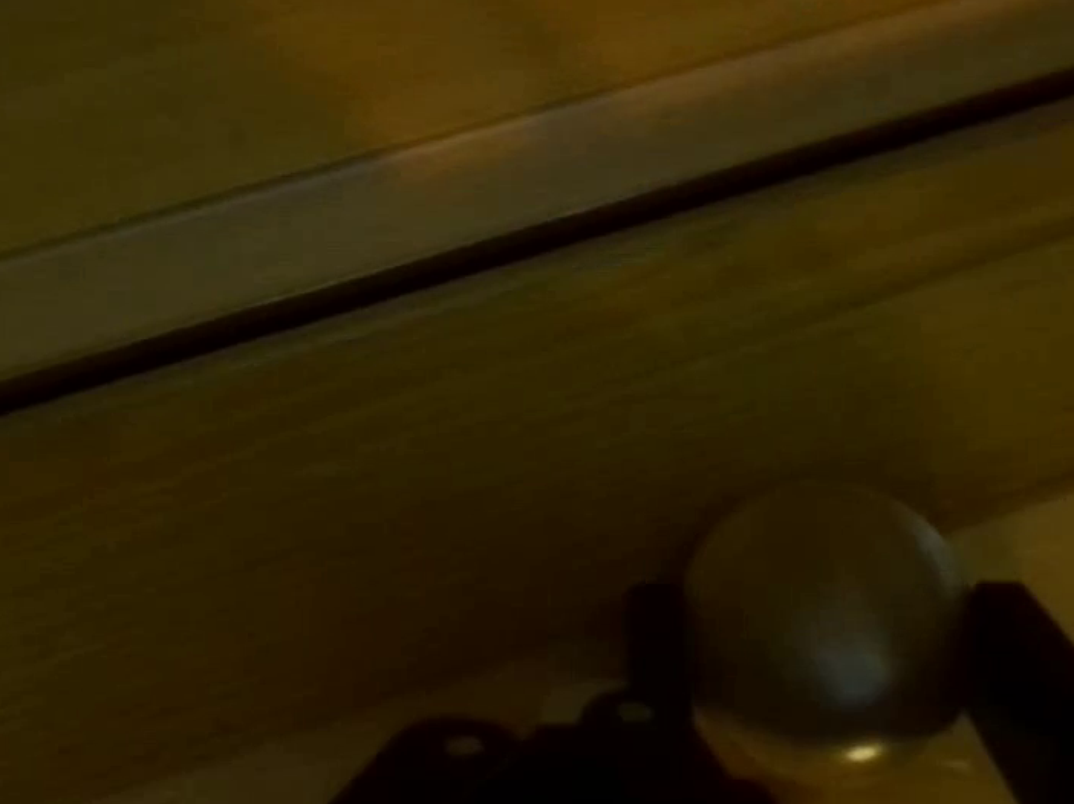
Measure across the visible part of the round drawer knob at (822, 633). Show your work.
True span ≈ 4.2 cm
Opposite edges: (814, 745), (835, 480)
Span in pixels = sqrt((835 - 814)^2 + (745 - 480)^2) = 266 px
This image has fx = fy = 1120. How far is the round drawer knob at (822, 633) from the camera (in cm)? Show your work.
Depth = focal length * true span / span in pixels = 1120 * 4.2 / 266 = 17.7 cm
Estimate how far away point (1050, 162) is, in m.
0.214
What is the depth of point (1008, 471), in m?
0.194
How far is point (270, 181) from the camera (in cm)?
24.7
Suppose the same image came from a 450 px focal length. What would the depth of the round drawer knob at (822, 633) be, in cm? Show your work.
Depth = focal length * true span / span in pixels = 450 * 4.2 / 266 = 7.1 cm
